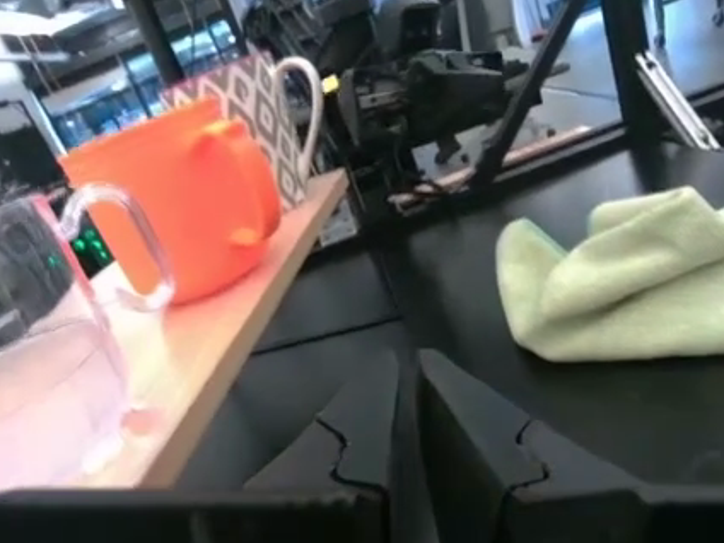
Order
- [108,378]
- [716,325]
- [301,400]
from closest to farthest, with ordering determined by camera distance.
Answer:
[108,378], [716,325], [301,400]

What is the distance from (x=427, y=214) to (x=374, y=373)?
64.7cm

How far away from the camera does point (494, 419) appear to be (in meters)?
0.07

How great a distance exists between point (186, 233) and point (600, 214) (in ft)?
0.98

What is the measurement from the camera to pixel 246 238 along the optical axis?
284 mm

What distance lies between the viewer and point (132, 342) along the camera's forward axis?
0.921 feet

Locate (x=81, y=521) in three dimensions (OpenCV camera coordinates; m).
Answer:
(-0.018, 0.016, 0.035)

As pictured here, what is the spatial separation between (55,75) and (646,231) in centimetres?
517.6

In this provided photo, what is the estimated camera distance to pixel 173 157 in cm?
26.1

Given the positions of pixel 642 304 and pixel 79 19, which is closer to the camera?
pixel 642 304

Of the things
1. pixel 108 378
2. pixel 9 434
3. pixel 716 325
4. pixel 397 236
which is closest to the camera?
pixel 9 434

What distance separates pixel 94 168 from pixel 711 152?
608 millimetres

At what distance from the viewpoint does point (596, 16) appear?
721 millimetres

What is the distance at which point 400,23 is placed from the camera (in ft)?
1.66

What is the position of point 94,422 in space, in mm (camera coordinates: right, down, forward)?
(-80, 45, 163)

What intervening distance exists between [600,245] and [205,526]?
1.270ft

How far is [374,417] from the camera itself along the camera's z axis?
7.5 centimetres

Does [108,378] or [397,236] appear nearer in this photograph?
[108,378]

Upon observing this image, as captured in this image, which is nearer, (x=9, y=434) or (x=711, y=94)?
(x=9, y=434)

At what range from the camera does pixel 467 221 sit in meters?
0.68

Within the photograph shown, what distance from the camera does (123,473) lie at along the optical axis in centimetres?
17.1

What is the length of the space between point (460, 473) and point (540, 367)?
32.5 centimetres

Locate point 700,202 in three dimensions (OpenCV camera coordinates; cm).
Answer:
(20.9, -4.3, 34.2)
